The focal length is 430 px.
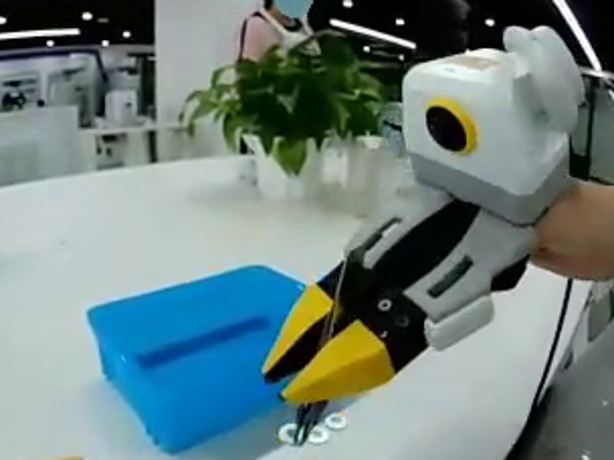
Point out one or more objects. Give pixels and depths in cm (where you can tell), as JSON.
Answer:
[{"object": "tweezers", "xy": [299, 418]}, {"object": "blue container", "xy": [188, 366], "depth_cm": 30.8}]

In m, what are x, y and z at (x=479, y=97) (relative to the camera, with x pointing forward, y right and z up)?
(0.157, 0.072, 0.052)

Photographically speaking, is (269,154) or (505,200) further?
(269,154)

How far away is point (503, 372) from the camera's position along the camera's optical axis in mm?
340

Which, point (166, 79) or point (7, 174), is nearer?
point (7, 174)

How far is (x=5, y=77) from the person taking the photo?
384.8cm

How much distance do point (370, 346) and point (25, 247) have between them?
21.84 inches

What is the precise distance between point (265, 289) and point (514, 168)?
26.1cm

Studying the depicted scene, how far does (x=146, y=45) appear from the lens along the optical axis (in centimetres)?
468.2

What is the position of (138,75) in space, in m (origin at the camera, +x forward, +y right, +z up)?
(4.548, -1.914, 1.885)

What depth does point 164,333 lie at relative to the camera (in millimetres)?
318

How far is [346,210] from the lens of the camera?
803 millimetres

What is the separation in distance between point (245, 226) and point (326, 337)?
49.7cm

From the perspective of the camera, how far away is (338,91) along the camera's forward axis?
29.28 inches

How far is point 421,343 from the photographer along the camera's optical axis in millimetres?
172

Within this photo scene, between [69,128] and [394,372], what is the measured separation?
1.763 m

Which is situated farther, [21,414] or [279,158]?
[279,158]

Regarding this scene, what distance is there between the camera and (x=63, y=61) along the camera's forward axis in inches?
165.46
